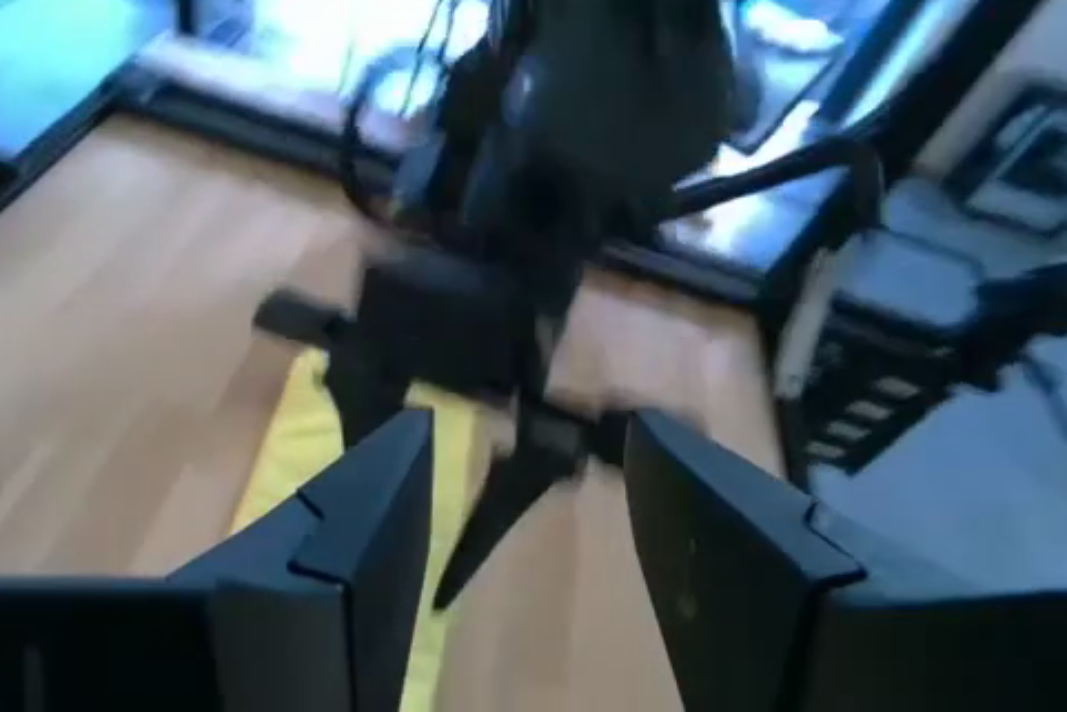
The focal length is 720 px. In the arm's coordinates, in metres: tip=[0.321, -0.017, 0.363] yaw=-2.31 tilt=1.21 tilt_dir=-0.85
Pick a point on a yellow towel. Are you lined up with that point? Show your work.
Yellow towel: at (298, 453)
Where the gripper would land if lowered straight down: below the image
Offset right in the image ≈ -0.040 m
Offset up in the image ≈ 0.258 m
Image right, in the arm's axes = (cos(yaw), sin(yaw)) = (cos(-2.31), sin(-2.31)) = (-0.674, -0.739)
Image up, in the arm's axes = (-sin(yaw), cos(yaw)) = (0.739, -0.674)
Move = offset right · image right + offset up · image up = -0.040 · (-0.674, -0.739) + 0.258 · (0.739, -0.674) = (0.218, -0.144) m
Target = tip + move = (0.321, -0.017) + (0.218, -0.144) = (0.539, -0.161) m
Length of the move = √(0.218² + (-0.144)²) = 0.261 m
Lined up (within 0.02 m)? 0.261 ≥ 0.02, so no
